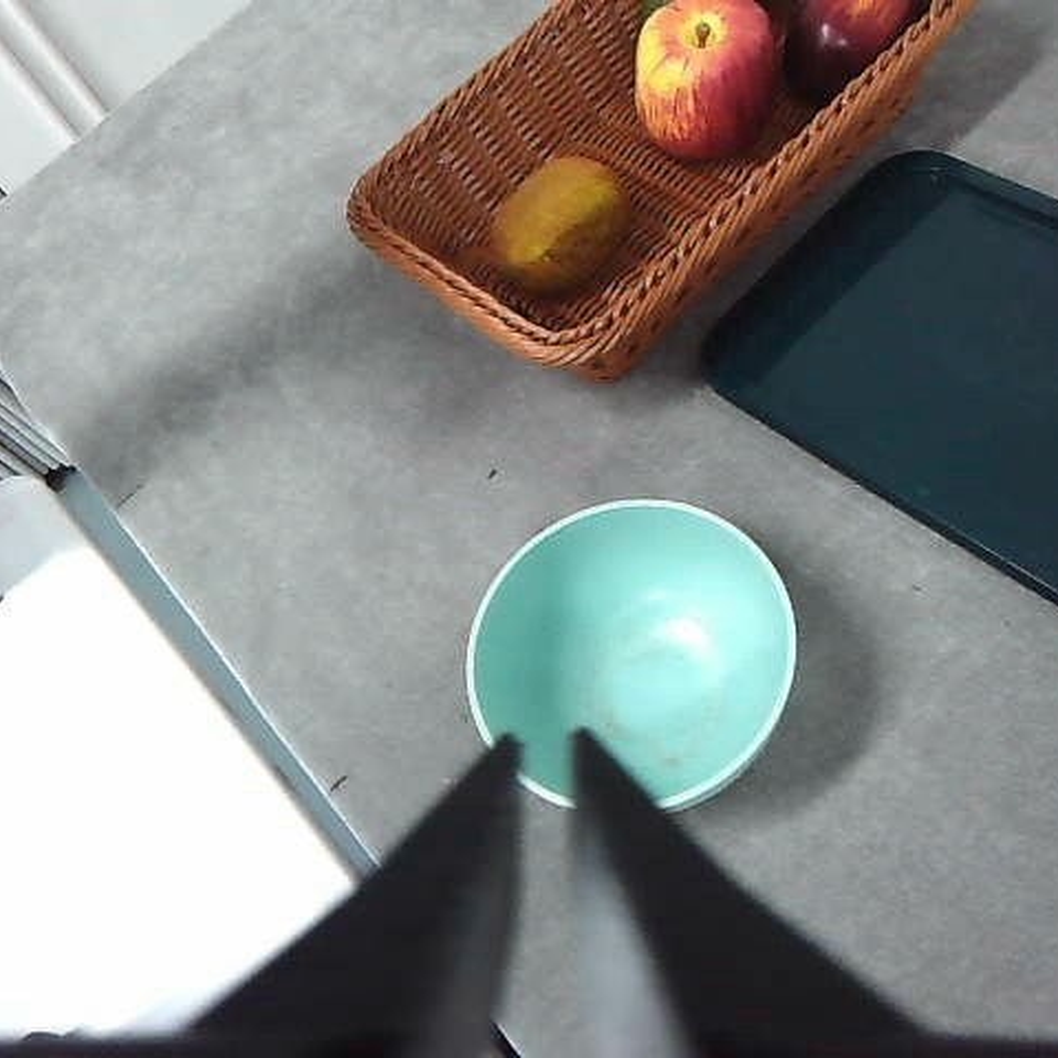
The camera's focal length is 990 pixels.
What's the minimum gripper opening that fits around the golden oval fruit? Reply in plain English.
Looks like 7 cm.
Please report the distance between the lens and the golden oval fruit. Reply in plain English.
Approximately 47 cm.
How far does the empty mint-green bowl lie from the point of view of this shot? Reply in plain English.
The empty mint-green bowl sits about 41 cm away.
